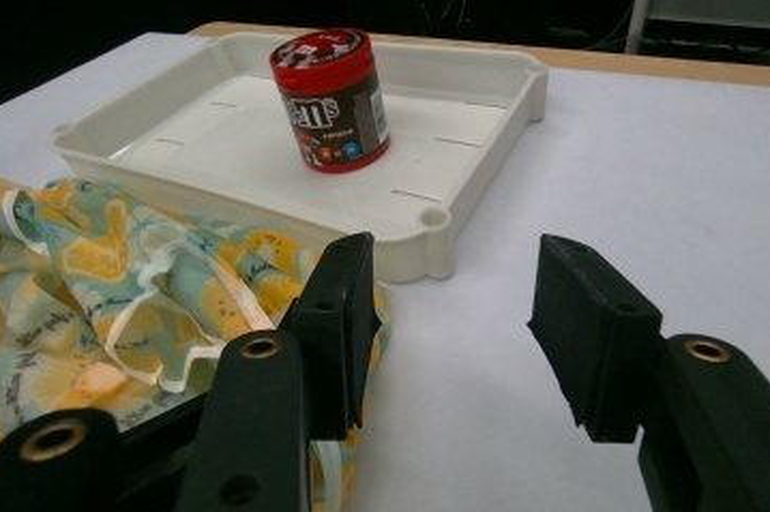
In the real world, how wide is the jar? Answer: 6.1 cm.
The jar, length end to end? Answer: 9.0 cm.
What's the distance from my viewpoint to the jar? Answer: 28.0 cm.
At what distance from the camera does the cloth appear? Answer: 18.5 cm.
